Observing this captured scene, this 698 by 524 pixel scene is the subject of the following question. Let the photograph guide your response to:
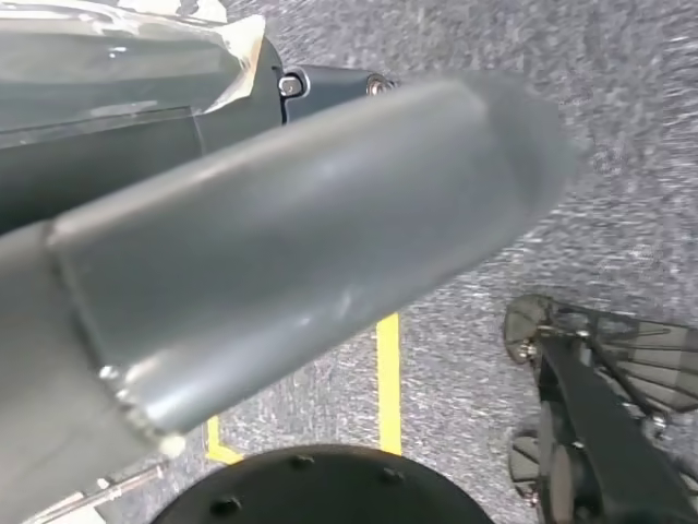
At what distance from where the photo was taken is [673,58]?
1.202 ft

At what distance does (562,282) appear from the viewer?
45.4 centimetres

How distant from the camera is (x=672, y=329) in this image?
398 mm

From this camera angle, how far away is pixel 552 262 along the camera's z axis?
457mm

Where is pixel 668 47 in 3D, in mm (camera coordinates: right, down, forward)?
(256, -172, 367)

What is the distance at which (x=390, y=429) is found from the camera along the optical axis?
0.63 m

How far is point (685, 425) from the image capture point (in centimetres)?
40.8

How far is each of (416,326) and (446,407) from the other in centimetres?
10.4

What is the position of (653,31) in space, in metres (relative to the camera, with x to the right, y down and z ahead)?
(0.247, -0.187, 0.370)

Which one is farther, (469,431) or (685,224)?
(469,431)

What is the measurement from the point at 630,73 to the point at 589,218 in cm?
12.7

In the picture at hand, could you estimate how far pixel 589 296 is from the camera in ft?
1.44

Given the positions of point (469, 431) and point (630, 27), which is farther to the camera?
point (469, 431)

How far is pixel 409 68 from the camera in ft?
1.69

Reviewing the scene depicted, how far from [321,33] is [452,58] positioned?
18.6 cm

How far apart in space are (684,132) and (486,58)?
7.40 inches

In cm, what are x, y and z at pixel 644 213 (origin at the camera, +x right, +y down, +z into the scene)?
(25.6, -4.2, 39.9)

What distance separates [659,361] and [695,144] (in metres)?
0.19

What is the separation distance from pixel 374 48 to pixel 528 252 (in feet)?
0.94

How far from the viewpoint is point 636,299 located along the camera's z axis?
1.363 feet

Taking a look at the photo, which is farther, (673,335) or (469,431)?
(469,431)
